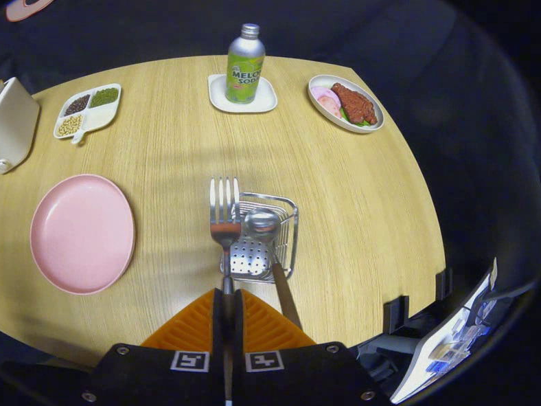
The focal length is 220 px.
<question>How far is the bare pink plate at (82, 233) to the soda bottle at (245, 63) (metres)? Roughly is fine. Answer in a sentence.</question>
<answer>It's about 0.40 m.</answer>
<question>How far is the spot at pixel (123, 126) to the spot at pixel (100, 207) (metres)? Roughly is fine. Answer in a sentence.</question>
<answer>It's about 0.20 m.</answer>
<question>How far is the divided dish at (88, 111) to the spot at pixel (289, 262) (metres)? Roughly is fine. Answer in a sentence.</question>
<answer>It's about 0.51 m.</answer>
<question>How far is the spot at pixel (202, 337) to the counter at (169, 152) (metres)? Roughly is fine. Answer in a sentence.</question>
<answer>It's about 0.34 m.</answer>
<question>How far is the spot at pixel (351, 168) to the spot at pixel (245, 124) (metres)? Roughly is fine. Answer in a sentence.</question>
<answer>It's about 0.22 m.</answer>
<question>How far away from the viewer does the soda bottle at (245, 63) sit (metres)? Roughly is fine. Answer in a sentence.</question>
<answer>That's 0.29 m.</answer>
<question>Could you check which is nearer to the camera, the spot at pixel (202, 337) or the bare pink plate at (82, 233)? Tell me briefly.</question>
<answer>The spot at pixel (202, 337).</answer>
